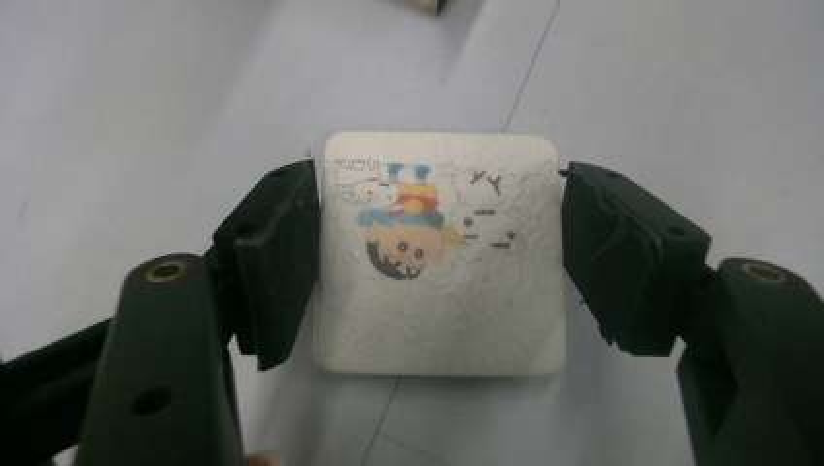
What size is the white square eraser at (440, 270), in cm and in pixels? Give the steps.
Physical size ≈ 5.1 cm
Endpoints: (440, 134), (440, 373)
Size in the image = 373 − 134 = 239 px
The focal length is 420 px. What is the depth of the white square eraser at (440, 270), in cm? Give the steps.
Distance from the camera = focal length × physical size ÷ size in the image = 420 × 5.1 ÷ 239 = 9.0 cm
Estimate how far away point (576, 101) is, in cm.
12.1
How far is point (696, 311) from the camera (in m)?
0.068
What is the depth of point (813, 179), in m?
0.118
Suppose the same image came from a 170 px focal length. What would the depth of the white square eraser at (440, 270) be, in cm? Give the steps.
Distance from the camera = focal length × physical size ÷ size in the image = 170 × 5.1 ÷ 239 = 3.6 cm
